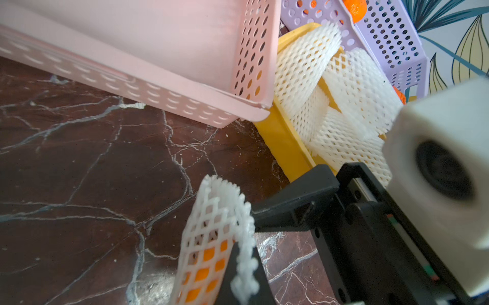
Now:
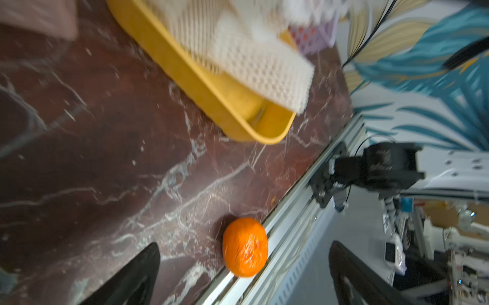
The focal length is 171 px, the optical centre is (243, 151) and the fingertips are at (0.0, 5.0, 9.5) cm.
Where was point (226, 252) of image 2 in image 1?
out of view
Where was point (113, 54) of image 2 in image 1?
[240, 137]
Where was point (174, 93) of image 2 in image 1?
[274, 169]
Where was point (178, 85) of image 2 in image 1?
[278, 163]
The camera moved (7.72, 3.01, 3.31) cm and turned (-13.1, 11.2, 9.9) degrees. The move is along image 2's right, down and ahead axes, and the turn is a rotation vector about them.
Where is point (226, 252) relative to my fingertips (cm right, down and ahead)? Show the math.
Match in image 1: out of view, so can't triangulate
Depth by eye ~ 19.8 cm
Right of the camera ~ -2.0 cm
Down from the camera ~ 10.9 cm
From the fingertips = (right, down, depth) - fingertips = (-2.0, 10.9, 19.8) - (0.0, 5.0, 9.5) = (-2.0, 5.9, 10.3) cm
If I closed now, would that point be between the fingertips? no
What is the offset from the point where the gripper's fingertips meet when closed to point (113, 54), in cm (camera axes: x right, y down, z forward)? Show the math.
Match in image 1: (240, 137)
Lens distortion: small
Without the rotation = (240, 137) rotated by (13.1, -11.2, -9.9) degrees = (199, 99)
Parallax in x = 199 - 113 = 86 px
Pixels from centre = 199 - 243 = -44 px
Depth = (focal length * move right - pixels from centre * move ahead) / parallax = (171 * 7.72 - (-44) * 3.31) / 86 = (1320.12 - (-145.64)) / 86 = 1465.76 / 86 = 17.0 cm
Right of the camera ~ -13.0 cm
Down from the camera ~ -9.0 cm
From the fingertips = (right, down, depth) - fingertips = (-13.0, -9.0, 17.0) - (0.0, 5.0, 9.5) = (-13.0, -14.0, 7.5) cm
If I closed now, would that point be between the fingertips? no
